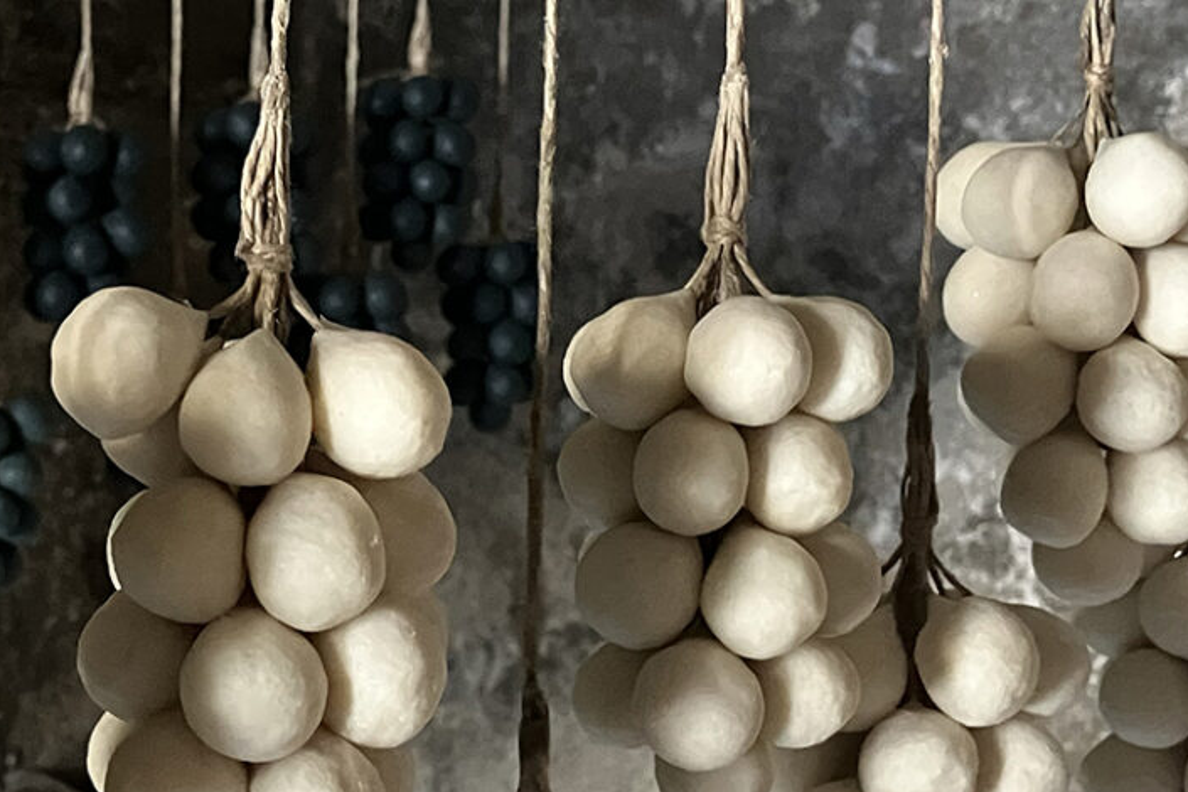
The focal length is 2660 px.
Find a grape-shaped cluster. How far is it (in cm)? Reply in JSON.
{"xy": [1097, 344], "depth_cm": 92.8}
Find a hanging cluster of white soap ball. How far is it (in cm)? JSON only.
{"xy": [723, 538], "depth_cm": 86.5}
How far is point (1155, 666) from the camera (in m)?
1.01
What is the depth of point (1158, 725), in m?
1.00
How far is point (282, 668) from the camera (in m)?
0.74
